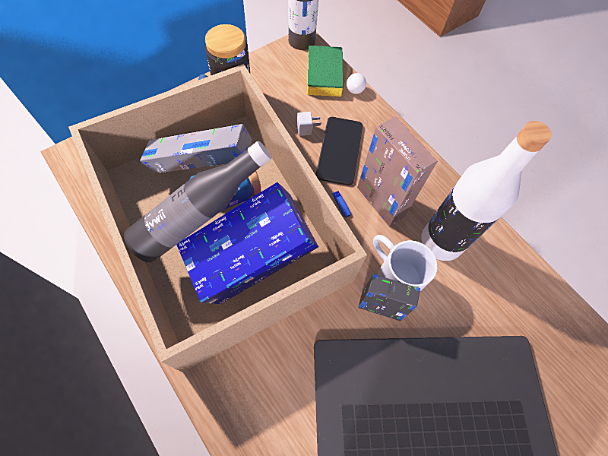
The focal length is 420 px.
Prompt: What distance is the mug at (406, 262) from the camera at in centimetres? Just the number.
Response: 70.2

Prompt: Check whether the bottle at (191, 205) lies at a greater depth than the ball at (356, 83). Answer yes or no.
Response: no

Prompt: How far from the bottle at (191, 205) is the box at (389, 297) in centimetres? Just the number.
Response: 29.9

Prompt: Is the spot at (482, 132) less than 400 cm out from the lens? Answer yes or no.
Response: yes

